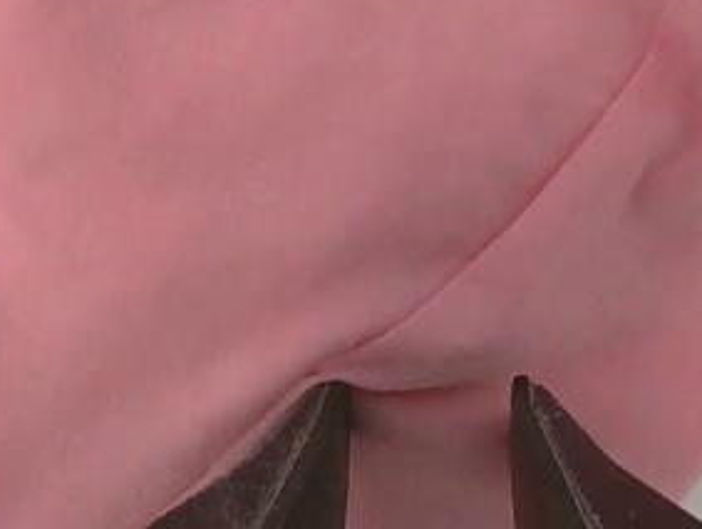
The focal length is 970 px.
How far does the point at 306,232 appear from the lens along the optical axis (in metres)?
0.15

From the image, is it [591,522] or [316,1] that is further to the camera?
[316,1]

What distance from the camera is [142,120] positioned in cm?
14.3

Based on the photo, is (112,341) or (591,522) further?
(112,341)

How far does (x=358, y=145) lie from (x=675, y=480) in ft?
0.26

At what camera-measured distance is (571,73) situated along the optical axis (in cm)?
15.4

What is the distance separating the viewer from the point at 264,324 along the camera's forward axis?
0.15 metres

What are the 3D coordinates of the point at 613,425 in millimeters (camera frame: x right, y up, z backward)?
(44, -27, -158)

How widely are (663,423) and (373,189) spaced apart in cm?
6.3

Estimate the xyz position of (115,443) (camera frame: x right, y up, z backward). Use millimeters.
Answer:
(-34, -26, -146)

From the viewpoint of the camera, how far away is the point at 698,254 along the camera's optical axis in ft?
0.51

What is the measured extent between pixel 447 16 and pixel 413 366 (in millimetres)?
55

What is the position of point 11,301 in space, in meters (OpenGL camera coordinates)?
(-0.048, -0.005, -0.142)

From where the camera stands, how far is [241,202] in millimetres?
146

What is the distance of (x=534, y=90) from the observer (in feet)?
0.50

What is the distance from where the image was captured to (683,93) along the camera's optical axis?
6.04 inches

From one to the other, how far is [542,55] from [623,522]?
0.09 metres

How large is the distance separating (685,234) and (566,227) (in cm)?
2.0

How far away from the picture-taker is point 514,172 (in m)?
0.15

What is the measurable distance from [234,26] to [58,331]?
0.05 metres

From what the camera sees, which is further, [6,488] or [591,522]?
[6,488]
